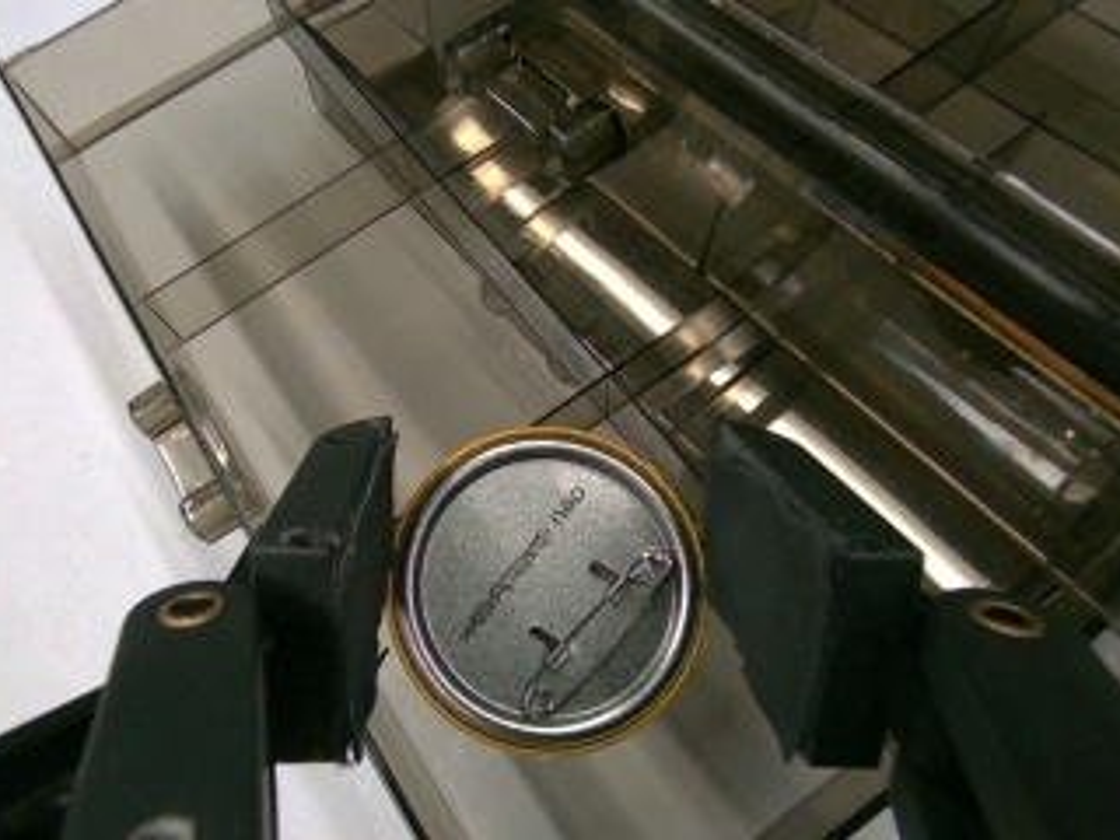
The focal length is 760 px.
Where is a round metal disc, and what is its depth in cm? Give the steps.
Pixel: (547, 568)
Edges: (547, 432), (547, 750)
Span in pixels = 750 - 432 = 318 px
Physical span ~ 3.6 cm
Depth = focal length * physical span / span in pixels = 760 * 3.6 / 318 = 8.6 cm
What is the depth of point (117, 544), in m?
0.185
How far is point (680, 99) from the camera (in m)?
0.105
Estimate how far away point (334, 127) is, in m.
0.237
